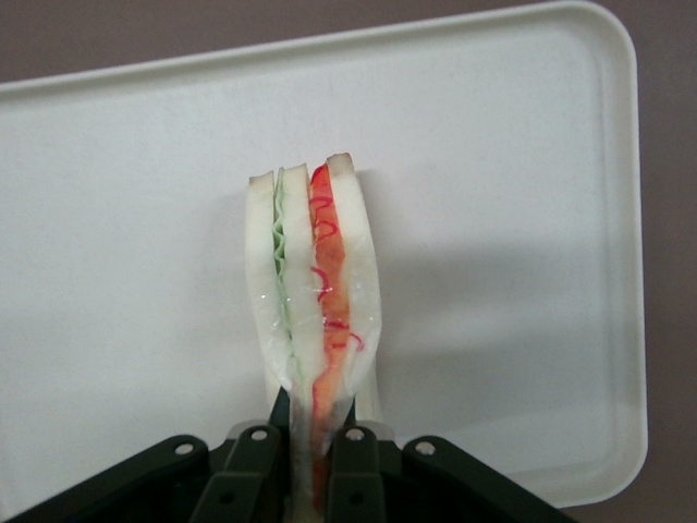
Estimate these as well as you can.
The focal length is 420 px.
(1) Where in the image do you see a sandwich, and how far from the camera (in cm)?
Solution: <317, 295>, 13.5 centimeters
